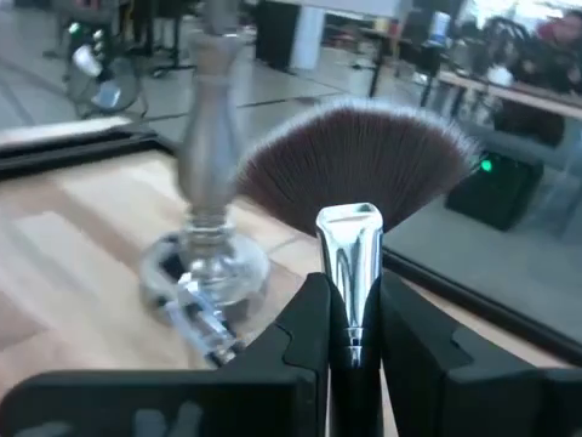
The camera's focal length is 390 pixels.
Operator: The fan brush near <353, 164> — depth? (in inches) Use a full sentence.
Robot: The distance between the lens and the fan brush near <353, 164> is 4.1 inches.
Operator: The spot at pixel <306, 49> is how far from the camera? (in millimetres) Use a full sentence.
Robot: In this image, the depth of the spot at pixel <306, 49> is roughly 5096 millimetres.
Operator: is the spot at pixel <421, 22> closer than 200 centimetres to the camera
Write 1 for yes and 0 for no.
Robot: 0
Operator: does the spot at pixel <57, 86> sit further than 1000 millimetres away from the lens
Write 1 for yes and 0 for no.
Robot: 1
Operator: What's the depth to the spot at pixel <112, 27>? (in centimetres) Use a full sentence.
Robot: From the viewpoint of this photo, the spot at pixel <112, 27> is 438.7 centimetres away.
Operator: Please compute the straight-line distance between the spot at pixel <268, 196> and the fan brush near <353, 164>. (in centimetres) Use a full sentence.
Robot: The spot at pixel <268, 196> and the fan brush near <353, 164> are 2.4 centimetres apart.
